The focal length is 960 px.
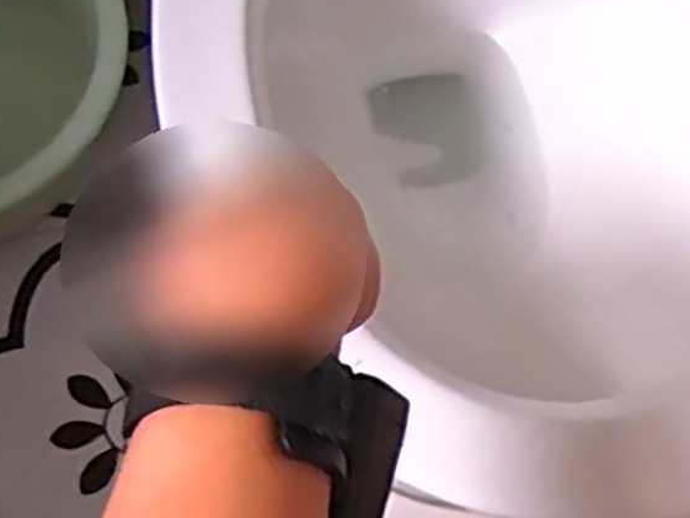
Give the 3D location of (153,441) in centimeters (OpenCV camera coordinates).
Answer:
(-5.4, 5.2, 26.8)

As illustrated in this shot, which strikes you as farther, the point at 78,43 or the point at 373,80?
the point at 78,43

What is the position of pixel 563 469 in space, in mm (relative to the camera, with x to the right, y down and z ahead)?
(100, 97, 448)

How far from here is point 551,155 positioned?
0.671 metres

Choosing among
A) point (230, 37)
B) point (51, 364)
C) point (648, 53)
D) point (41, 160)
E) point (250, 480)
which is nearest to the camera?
point (250, 480)

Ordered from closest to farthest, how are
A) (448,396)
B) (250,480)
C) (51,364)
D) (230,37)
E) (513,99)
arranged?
(250,480) → (448,396) → (230,37) → (513,99) → (51,364)

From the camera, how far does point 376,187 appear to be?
687mm

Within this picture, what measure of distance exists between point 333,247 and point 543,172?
370 millimetres

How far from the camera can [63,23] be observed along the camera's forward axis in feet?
2.973

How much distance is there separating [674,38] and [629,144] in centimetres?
7.1

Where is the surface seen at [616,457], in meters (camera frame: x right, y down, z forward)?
(0.126, 0.092, 0.454)

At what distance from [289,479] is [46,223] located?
0.720 metres

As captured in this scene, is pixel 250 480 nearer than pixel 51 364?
Yes

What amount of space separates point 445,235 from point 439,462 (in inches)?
10.34

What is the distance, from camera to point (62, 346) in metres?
0.881

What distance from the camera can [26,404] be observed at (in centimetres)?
84.6

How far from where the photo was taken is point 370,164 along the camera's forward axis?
697 mm

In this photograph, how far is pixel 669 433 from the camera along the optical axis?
461mm

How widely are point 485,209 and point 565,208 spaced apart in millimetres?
53

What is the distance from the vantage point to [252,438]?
25.7 centimetres

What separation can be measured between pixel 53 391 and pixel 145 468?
2.078 ft

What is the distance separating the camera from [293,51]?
66.7 centimetres

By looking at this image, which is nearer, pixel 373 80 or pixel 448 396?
pixel 448 396
